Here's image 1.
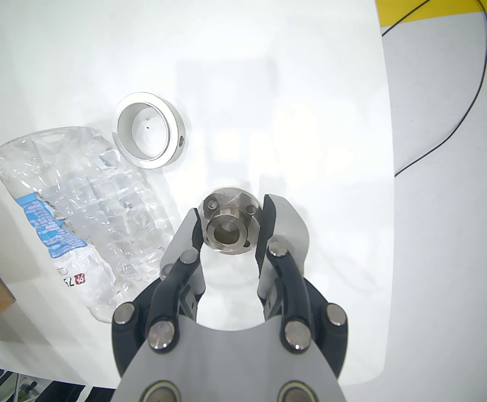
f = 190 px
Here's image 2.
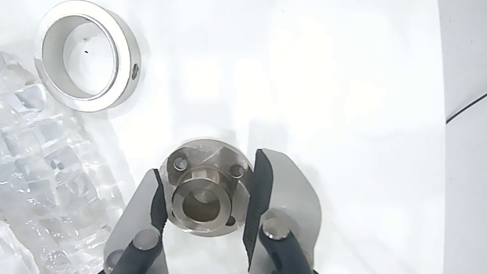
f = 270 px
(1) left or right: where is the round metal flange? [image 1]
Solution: Left.
